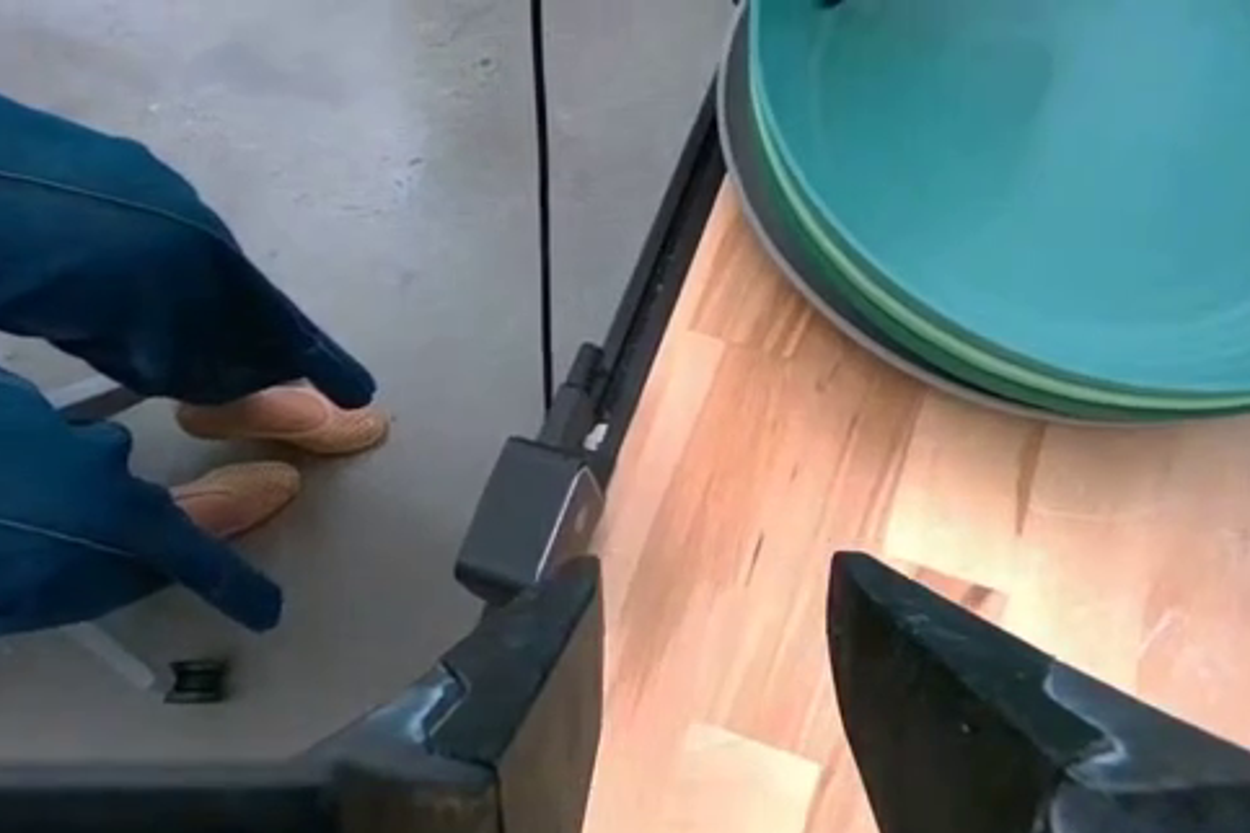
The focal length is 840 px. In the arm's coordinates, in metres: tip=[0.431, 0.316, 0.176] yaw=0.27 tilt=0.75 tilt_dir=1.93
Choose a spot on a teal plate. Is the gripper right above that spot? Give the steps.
Teal plate: at (1137, 184)
Going straight down, the gripper lands at: (715, 722)
Gap right in the image ≈ 0.155 m
Gap up in the image ≈ 0.181 m
Image right, in the arm's axes = (cos(yaw), sin(yaw)) = (cos(0.27), sin(0.27)) = (0.964, 0.267)
Image up, in the arm's axes = (-sin(yaw), cos(yaw)) = (-0.267, 0.964)
Move = gap right × image right + gap up × image up = 0.155 × (0.964, 0.267) + 0.181 × (-0.267, 0.964) = (0.101, 0.216) m
Target = tip + move = (0.431, 0.316) + (0.101, 0.216) = (0.532, 0.532) m
Distance to move = √(0.101² + 0.216²) = 0.238 m
Lined up (within 0.02 m)? 0.238 ≥ 0.02, so no
